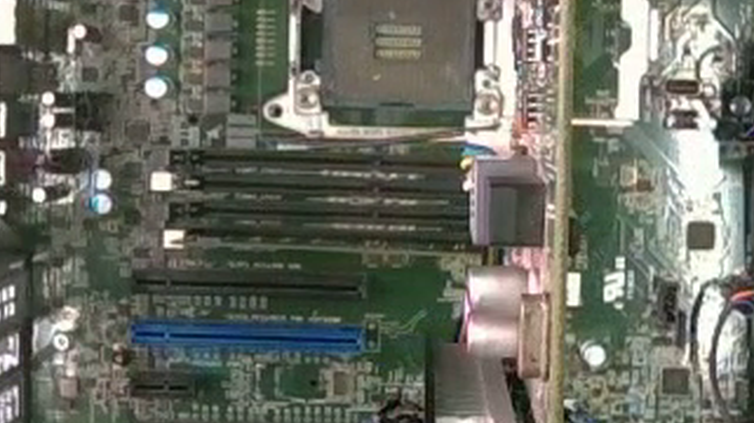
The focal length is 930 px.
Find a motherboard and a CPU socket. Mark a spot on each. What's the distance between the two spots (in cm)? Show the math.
Motherboard: at (273, 106), depth ≈ 35.8 cm
CPU socket: at (393, 43), depth ≈ 35.6 cm
Offset in the image plane ≈ 5.2 cm
Depth offset = 35.8 - 35.6 = 0.2 cm
Total distance = √(offset in the image plane² + depth offset²) = √(5.2² + 0.2²) = 5.2 cm
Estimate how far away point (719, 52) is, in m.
0.36
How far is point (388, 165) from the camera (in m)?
0.36
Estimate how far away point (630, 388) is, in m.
0.36
